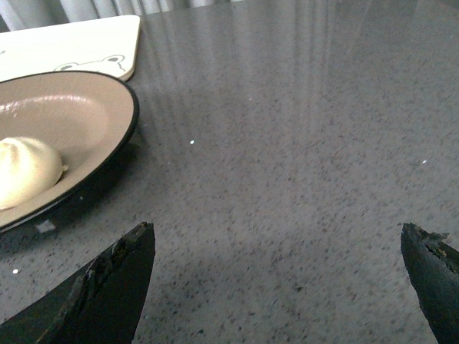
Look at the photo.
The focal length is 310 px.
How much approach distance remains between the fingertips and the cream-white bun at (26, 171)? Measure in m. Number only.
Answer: 0.097
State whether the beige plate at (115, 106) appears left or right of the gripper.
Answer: left
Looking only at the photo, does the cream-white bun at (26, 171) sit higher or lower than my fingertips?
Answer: higher
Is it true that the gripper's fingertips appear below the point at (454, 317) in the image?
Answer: no
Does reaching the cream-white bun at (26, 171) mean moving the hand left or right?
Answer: left
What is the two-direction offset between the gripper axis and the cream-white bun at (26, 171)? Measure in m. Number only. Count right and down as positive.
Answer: -0.155, 0.037
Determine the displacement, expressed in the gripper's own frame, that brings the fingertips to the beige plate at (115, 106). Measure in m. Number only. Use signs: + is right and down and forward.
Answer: -0.125, 0.023, 0.186
